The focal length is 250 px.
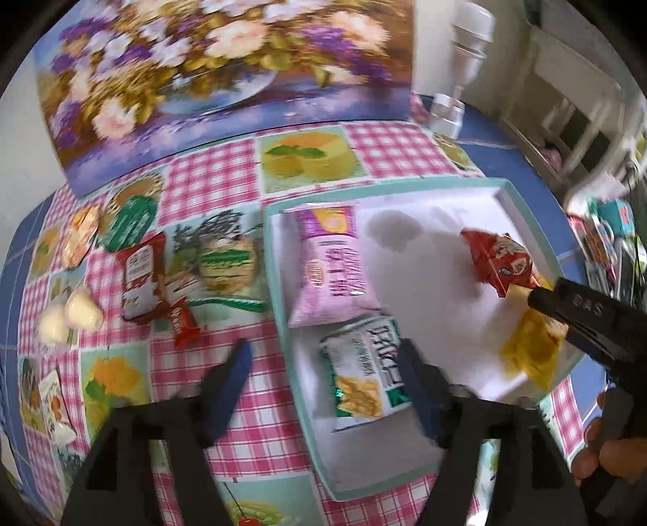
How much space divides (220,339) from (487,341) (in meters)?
0.228

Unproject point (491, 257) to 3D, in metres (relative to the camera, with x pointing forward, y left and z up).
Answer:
(0.176, -0.144, 0.017)

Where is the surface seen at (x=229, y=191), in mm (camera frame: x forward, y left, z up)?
(248, 102, 95)

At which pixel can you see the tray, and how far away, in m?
[279, 259], 0.187 m

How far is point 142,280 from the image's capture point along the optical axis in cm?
17.7

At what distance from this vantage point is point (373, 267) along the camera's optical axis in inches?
8.20

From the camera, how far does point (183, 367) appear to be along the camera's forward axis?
0.564ft

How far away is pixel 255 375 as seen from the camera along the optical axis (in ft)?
0.569

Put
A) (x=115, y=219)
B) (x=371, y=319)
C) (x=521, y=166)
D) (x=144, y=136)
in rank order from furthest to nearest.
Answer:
1. (x=521, y=166)
2. (x=144, y=136)
3. (x=115, y=219)
4. (x=371, y=319)

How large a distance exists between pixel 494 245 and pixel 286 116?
0.299m

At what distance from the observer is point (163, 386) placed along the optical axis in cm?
16.4

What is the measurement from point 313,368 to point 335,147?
9.99 inches

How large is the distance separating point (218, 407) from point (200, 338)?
13.0 centimetres

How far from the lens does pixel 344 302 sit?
0.164 metres

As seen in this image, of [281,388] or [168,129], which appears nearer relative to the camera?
[281,388]

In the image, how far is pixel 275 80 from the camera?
0.242 metres

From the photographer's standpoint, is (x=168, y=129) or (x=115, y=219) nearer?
(x=115, y=219)

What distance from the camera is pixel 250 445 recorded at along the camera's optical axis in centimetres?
15.0
